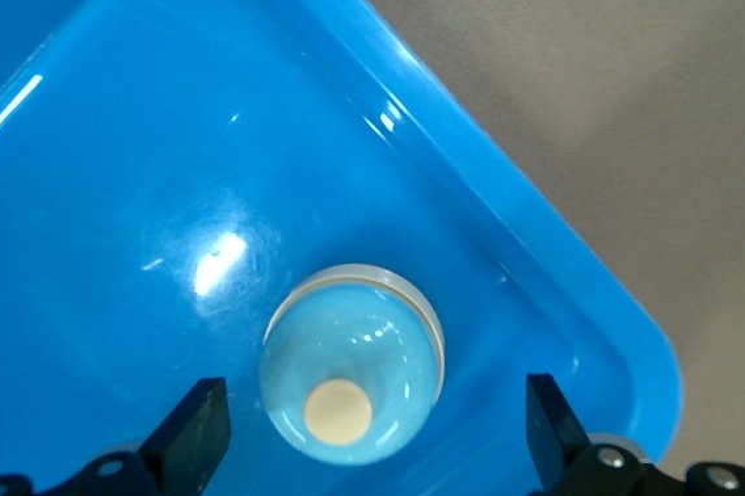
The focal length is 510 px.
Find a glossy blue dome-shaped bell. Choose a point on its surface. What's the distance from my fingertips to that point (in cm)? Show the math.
Where the fingertips would meet: pixel (375, 385), depth ≈ 16.4 cm
Glossy blue dome-shaped bell: pixel (352, 365), depth ≈ 15.3 cm
Forward = object depth - fingertip depth = 15.3 - 16.4 = -1.1 cm
Right of the fingertips ≈ -0.6 cm
Down from the fingertips ≈ -1.0 cm
Total distance = sqrt(forward^2 + right^2 + down^2) = sqrt((-1.1)^2 + (-0.6)^2 + (-1.0)^2) = 1.6 cm
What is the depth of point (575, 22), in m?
0.175
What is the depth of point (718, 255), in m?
0.182
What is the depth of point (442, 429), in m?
0.194
